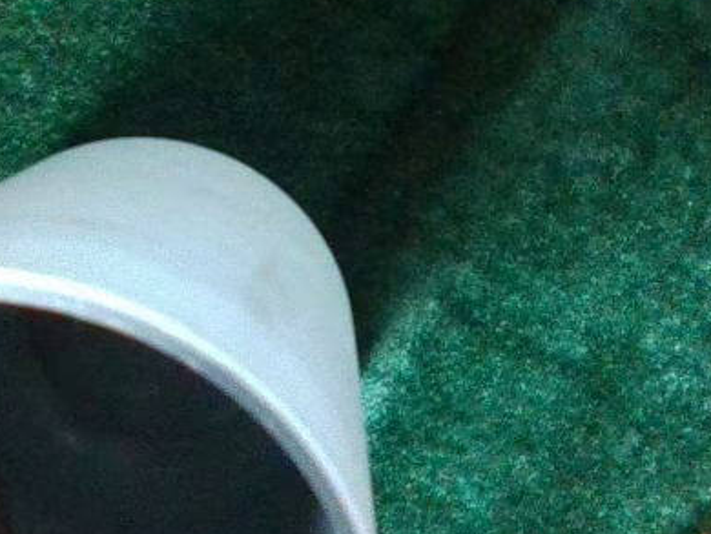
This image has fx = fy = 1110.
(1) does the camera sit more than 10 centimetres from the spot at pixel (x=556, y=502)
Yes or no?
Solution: yes
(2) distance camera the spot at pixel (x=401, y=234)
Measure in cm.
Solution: about 19.4 centimetres
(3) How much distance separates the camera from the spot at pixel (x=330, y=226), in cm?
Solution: about 19.3 centimetres
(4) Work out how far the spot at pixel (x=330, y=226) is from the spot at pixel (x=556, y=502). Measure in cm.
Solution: about 6.7 centimetres
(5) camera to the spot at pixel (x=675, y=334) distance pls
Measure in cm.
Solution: about 20.1 centimetres
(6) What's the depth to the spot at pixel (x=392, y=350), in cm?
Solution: about 20.0 centimetres
